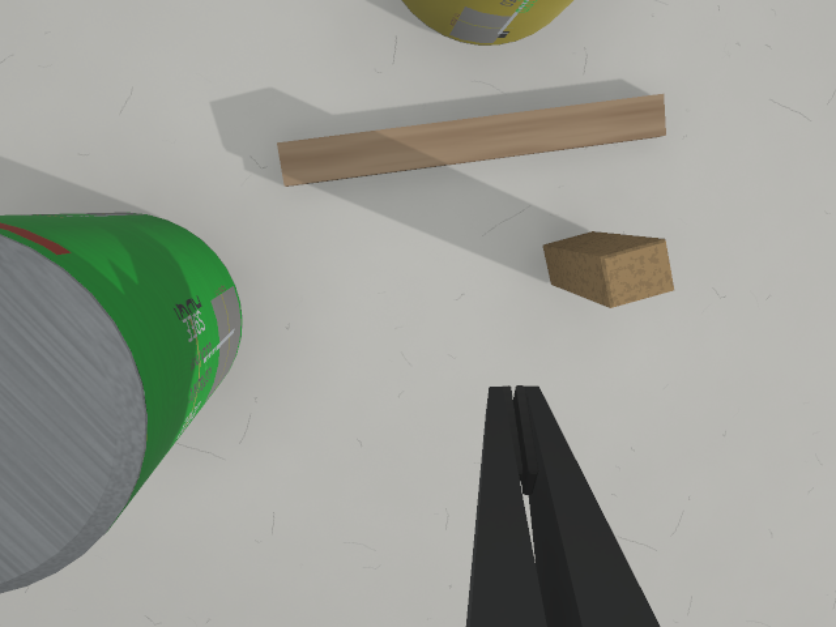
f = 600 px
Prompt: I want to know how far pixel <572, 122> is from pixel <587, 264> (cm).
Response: 6

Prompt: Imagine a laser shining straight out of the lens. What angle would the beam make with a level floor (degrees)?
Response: 78

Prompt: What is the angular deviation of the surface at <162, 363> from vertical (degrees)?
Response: 0

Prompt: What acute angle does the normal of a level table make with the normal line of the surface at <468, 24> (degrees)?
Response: 90

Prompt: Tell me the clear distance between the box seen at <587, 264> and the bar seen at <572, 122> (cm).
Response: 3

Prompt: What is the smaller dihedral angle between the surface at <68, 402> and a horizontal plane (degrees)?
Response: 0

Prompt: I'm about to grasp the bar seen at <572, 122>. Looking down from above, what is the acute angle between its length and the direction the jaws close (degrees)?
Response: 7

